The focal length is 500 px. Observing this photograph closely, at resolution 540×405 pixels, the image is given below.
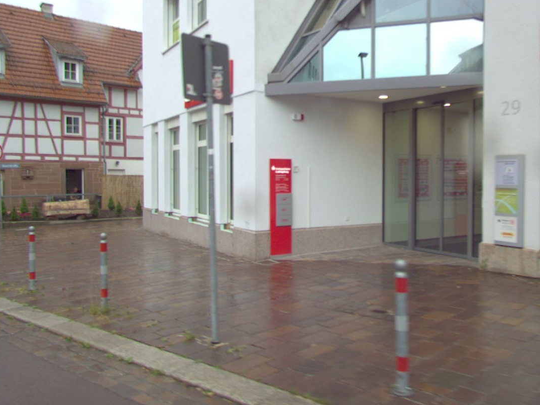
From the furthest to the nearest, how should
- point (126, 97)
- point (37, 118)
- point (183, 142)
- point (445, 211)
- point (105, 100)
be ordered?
point (126, 97) → point (105, 100) → point (37, 118) → point (183, 142) → point (445, 211)

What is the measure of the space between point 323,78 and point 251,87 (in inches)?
53.4

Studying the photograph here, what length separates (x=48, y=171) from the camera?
965 inches

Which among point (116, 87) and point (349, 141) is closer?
point (349, 141)

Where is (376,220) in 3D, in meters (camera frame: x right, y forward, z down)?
(2.33, 10.78, 0.38)

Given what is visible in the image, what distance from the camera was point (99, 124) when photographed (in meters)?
25.9

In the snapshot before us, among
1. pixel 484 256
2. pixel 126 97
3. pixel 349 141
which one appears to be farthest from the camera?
pixel 126 97

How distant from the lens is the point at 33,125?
24.1 meters

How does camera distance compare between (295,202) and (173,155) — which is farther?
(173,155)

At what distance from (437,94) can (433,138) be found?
2271 millimetres

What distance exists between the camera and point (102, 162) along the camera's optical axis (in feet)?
86.1

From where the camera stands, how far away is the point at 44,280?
24417mm

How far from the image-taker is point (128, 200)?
2556cm

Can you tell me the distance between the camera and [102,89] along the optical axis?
2630 centimetres

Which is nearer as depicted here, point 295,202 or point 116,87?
point 295,202

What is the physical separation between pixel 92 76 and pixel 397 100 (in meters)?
20.6

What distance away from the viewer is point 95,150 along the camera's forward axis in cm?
2585

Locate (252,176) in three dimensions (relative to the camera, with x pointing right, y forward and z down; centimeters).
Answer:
(-32, 947, -47)

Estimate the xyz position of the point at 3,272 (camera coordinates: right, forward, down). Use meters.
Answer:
(-4.51, 8.88, 1.15)

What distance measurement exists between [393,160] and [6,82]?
19736 millimetres

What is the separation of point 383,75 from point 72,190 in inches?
908

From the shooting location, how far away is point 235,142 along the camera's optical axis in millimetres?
10031

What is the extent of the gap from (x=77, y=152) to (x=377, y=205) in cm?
1887
